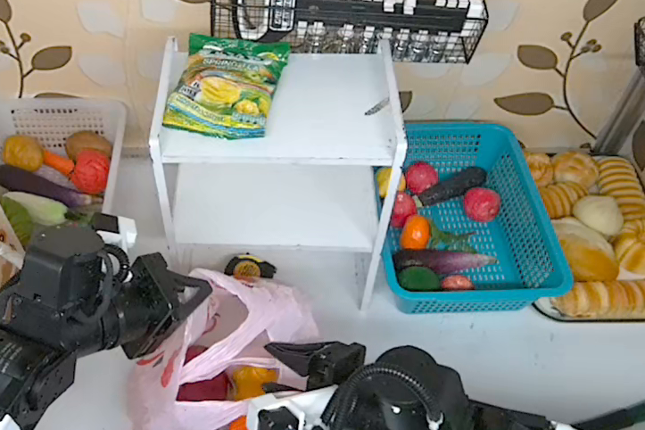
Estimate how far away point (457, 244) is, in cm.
108.3
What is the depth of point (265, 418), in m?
0.586
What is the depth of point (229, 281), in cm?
73.3
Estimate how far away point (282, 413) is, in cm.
59.6
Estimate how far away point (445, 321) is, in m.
0.999
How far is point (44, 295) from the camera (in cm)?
53.4
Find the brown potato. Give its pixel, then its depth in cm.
(19, 153), 113.9 cm
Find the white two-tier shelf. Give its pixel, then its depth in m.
(304, 187), 0.962 m
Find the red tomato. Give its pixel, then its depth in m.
(91, 169), 1.091 m
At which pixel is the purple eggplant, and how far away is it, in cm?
(12, 178), 113.6 cm
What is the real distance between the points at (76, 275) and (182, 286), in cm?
17.4
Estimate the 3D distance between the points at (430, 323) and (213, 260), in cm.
35.4
